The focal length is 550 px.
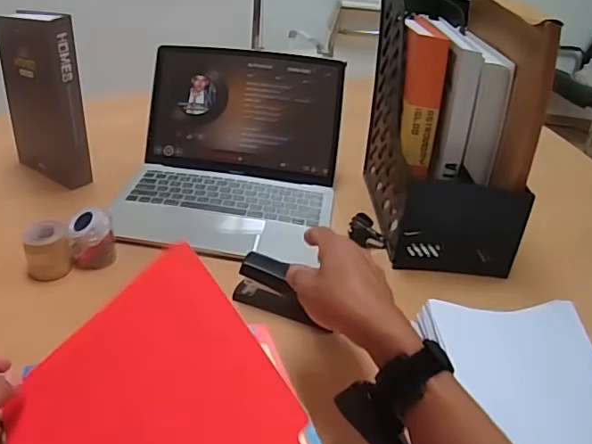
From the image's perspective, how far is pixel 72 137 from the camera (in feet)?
2.532

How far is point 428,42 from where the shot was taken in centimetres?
65.2

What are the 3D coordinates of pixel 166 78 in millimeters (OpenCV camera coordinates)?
(-199, -239, 866)

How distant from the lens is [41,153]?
81.1 cm

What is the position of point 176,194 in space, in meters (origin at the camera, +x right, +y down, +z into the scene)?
(-0.171, -0.041, 0.782)

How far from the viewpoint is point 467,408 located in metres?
0.355

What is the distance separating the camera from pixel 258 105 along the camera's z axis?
2.810 ft

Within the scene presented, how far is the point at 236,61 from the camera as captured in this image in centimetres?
86.3

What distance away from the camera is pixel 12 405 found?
1.322 ft

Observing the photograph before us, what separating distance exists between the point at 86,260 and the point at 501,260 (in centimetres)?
53.7

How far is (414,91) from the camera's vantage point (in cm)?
68.6

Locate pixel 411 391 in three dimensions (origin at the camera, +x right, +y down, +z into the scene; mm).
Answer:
(87, 115, 377)

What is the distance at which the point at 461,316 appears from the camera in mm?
578
